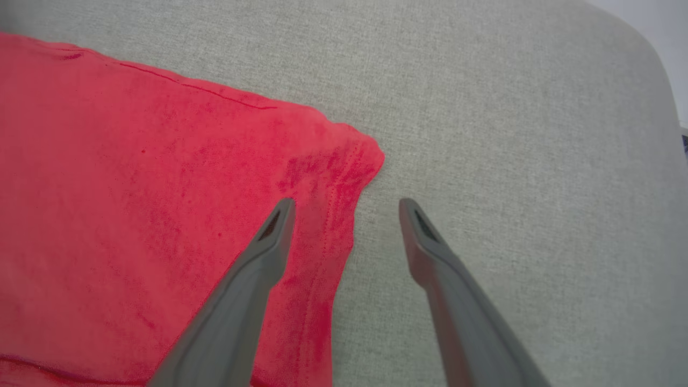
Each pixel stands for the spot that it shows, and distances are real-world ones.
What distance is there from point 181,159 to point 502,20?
0.268m

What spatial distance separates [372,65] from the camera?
0.187 metres

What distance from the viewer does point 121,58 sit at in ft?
0.568

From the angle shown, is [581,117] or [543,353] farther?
[581,117]

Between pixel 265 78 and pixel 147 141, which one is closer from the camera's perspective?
pixel 147 141

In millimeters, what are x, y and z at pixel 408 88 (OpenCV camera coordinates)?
(46, -72, 184)

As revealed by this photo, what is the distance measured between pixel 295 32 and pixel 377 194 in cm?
13.2

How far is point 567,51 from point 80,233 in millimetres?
372

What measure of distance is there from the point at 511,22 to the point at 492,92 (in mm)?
81

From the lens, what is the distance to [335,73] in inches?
7.18

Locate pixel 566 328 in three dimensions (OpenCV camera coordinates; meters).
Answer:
(0.137, 0.083, 0.154)

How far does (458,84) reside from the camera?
0.622ft

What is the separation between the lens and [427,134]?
0.176 metres

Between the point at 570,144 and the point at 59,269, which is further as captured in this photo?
the point at 570,144

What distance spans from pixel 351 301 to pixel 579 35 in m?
0.295

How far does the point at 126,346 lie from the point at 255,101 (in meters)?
0.156

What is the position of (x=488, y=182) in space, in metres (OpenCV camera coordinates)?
(0.095, -0.006, 0.171)

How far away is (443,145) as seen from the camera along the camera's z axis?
0.175m

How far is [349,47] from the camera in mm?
190

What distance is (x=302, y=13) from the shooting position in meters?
0.196

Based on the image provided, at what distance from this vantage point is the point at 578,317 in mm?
156
